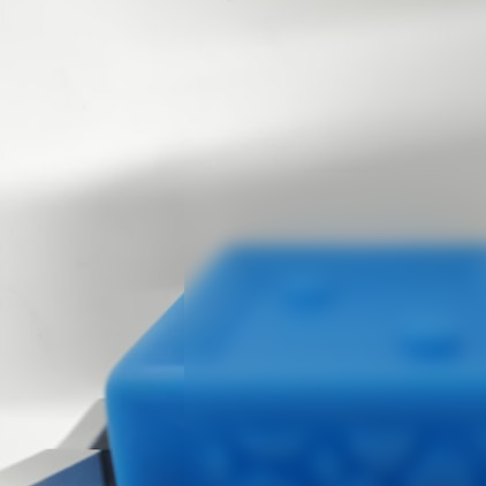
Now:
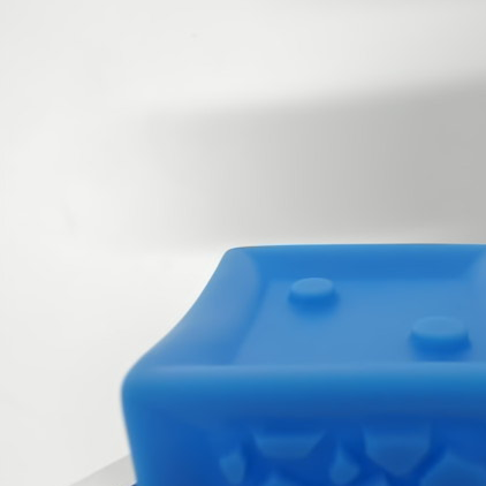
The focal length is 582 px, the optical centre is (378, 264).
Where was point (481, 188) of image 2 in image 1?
out of view
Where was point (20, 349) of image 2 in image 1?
out of view
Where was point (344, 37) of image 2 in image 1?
out of view
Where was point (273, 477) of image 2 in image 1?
moved
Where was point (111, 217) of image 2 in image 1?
[109, 322]
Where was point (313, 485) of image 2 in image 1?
moved
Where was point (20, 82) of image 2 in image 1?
out of view
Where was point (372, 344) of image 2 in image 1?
moved
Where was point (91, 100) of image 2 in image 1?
[56, 129]
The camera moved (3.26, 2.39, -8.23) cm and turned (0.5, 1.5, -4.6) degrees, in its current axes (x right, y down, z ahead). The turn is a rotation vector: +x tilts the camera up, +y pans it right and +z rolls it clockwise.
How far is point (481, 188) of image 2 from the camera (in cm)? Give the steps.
Same point in image 1: out of view, so can't triangulate
Estimated depth ≈ 19.3 cm
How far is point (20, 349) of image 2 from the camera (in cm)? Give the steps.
Same point in image 1: out of view, so can't triangulate
Estimated depth ≈ 21.2 cm
